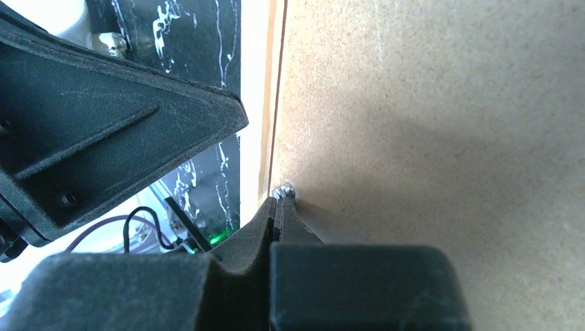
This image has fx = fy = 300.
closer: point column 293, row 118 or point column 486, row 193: point column 486, row 193
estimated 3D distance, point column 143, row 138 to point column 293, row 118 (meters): 0.060
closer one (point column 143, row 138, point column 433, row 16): point column 433, row 16
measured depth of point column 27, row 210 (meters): 0.093
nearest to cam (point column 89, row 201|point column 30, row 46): point column 30, row 46
